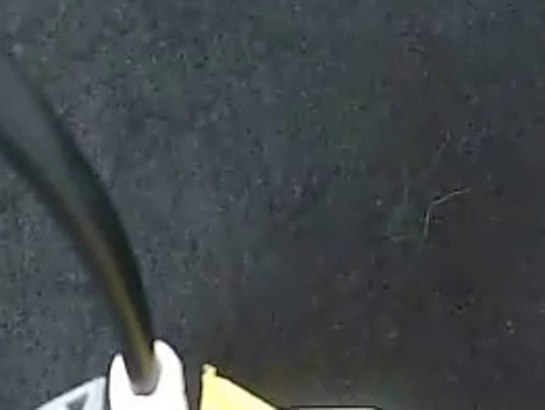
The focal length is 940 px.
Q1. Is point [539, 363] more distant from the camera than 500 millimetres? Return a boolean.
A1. false

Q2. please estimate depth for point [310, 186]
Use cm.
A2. 18.9 centimetres

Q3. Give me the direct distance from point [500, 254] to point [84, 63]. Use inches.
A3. 3.6 inches

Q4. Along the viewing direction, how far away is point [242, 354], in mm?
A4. 174 millimetres

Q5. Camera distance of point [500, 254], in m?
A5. 0.193 metres

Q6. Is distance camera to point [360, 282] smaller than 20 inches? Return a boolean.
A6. true

